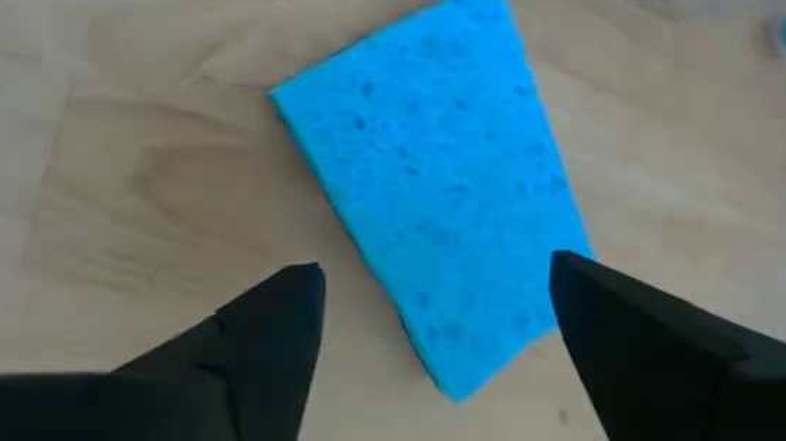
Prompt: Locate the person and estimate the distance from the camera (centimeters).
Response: I don't see a person.

